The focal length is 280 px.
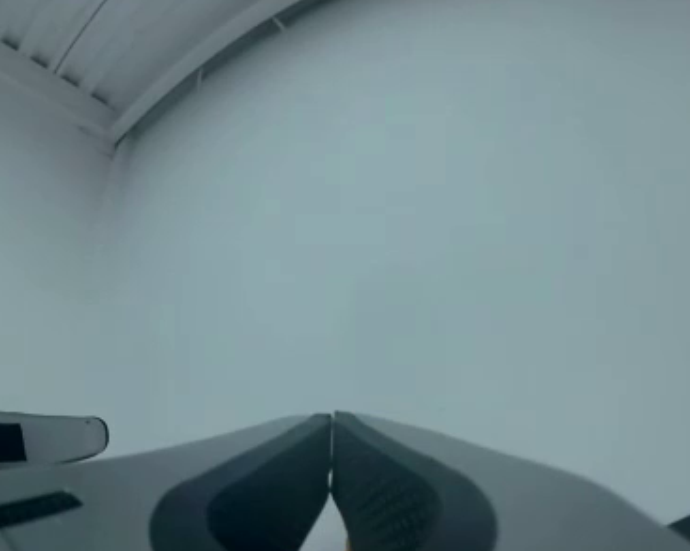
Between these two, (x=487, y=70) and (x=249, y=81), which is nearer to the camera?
(x=487, y=70)

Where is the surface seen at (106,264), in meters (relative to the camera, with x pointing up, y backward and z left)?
(0.059, -1.252, 1.289)

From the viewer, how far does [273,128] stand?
96.4 cm

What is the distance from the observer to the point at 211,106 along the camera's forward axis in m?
1.218

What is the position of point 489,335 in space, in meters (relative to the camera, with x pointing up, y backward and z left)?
(-0.121, -0.537, -0.292)

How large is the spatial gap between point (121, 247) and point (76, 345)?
586 millimetres

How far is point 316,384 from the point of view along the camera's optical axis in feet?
2.154

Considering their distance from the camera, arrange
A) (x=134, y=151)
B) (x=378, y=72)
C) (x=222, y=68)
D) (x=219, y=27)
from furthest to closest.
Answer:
(x=134, y=151)
(x=222, y=68)
(x=219, y=27)
(x=378, y=72)

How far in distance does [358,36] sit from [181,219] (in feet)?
3.397

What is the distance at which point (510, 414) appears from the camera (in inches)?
18.96

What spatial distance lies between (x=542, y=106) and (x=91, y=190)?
225.4 cm

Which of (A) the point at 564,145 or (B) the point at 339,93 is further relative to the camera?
(B) the point at 339,93

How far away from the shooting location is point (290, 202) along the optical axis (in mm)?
835

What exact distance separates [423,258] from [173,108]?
1.773m

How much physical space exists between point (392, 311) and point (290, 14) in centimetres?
159.0

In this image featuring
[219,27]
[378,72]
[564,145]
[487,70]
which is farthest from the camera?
[219,27]

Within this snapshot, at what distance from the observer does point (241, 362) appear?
0.759 metres

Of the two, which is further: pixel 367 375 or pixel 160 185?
pixel 160 185

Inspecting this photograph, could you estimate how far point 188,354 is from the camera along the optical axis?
85.2 centimetres

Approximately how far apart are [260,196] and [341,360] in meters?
0.587

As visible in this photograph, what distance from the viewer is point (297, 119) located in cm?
92.4

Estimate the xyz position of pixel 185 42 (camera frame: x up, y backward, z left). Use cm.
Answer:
(135.2, -121.7, 90.6)

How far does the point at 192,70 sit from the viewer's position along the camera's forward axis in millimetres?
1267
